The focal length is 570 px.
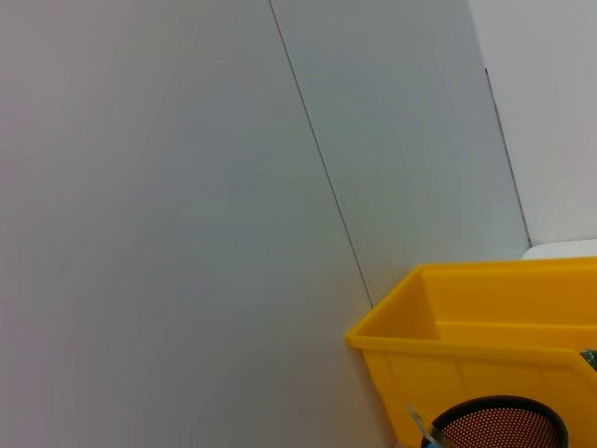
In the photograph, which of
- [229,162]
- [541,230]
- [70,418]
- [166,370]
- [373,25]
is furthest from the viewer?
[541,230]

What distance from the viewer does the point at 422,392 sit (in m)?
0.45

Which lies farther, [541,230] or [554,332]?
[541,230]

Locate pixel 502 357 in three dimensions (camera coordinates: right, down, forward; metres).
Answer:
(0.143, 0.089, 0.390)

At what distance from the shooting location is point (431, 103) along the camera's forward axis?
63.3cm

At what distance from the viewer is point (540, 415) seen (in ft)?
1.10

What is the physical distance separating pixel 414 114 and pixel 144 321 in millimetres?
386

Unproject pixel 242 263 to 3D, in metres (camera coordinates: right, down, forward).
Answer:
(-0.035, 0.026, 0.395)

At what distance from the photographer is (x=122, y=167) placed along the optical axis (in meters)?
0.33

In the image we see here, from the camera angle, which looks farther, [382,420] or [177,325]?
[382,420]

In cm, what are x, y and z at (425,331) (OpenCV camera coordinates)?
(13.0, 10.3, 55.3)

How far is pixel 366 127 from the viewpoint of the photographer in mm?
529

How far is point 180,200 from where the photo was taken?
360 millimetres

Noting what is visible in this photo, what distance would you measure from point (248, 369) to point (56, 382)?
5.34 inches

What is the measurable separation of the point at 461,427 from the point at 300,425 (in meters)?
0.12

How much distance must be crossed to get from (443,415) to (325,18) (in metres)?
0.33

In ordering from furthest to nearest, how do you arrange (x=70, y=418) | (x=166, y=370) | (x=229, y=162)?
(x=229, y=162) > (x=166, y=370) > (x=70, y=418)

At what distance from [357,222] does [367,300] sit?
7.0 centimetres

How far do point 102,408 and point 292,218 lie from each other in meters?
0.20

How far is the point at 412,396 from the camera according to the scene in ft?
1.52

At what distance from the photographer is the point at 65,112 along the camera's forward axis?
307mm

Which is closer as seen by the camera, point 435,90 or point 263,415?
point 263,415

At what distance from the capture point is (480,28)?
0.74m
